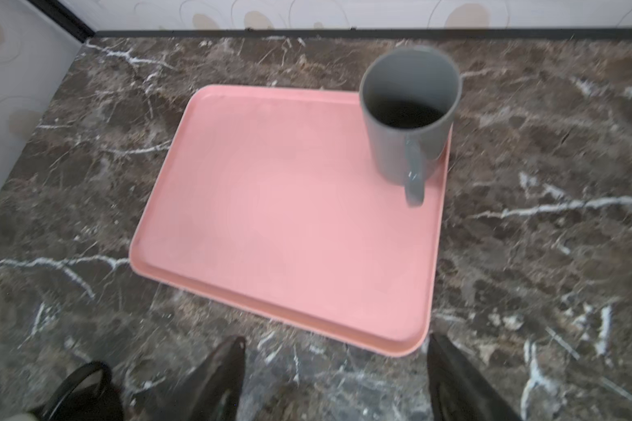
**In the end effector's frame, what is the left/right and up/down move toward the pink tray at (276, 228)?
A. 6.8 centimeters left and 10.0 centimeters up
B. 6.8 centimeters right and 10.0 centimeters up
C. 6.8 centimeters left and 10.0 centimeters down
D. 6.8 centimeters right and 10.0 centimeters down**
C

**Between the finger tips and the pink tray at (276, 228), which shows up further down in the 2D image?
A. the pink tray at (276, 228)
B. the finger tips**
B

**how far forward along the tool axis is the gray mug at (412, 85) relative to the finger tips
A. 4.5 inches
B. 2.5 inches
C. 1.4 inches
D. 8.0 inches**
D

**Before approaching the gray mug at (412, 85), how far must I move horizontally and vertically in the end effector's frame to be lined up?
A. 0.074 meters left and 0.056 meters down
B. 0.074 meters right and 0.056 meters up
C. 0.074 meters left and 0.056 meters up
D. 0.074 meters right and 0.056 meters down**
B

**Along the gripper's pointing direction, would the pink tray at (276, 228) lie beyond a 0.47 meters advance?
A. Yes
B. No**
B

